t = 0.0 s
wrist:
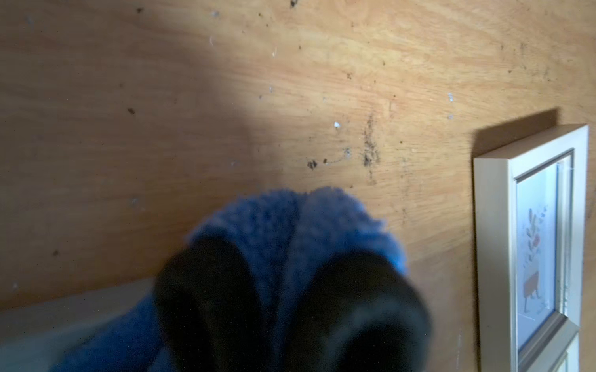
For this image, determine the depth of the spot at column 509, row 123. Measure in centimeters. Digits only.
21.6

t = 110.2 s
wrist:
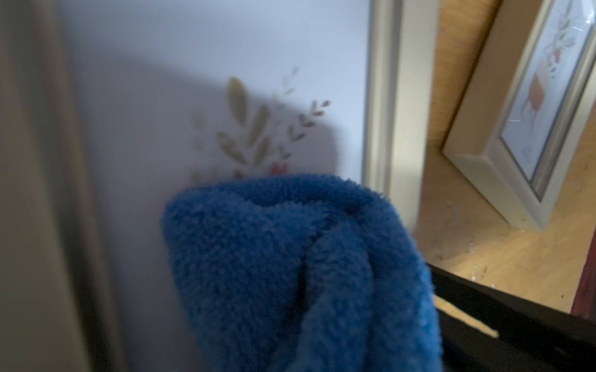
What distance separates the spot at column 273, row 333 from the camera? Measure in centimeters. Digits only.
6.8

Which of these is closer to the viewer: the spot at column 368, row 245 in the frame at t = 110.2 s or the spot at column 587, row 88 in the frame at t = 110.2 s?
spot at column 368, row 245 in the frame at t = 110.2 s

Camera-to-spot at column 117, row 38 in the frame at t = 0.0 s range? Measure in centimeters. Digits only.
7.8

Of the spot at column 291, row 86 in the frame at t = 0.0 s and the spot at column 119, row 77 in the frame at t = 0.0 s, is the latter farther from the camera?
no

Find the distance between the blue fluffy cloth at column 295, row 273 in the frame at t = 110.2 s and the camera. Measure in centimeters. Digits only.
7.2

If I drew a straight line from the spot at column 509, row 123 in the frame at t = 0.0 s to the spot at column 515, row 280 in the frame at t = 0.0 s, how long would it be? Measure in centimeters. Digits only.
11.0

